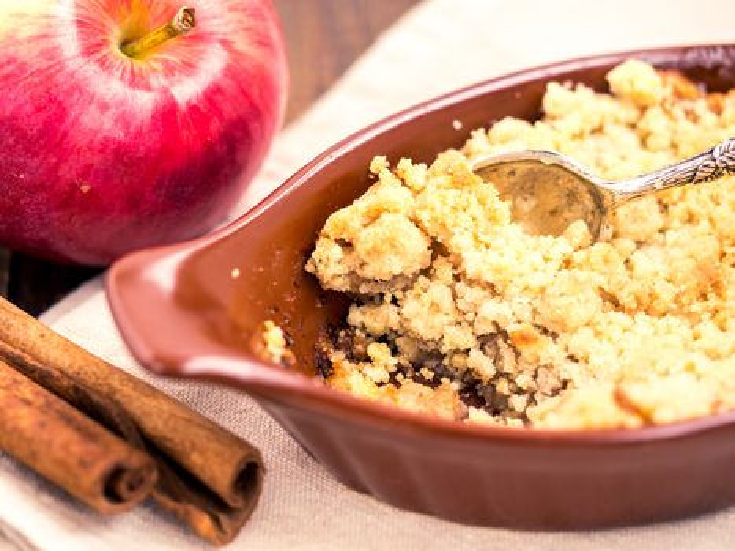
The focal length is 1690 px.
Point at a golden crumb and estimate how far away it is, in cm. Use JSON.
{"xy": [276, 343], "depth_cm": 37.4}
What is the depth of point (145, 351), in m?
0.344
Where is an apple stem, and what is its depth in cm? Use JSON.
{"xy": [161, 33], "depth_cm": 43.1}
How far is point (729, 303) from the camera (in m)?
0.391
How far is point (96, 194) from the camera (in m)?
0.436
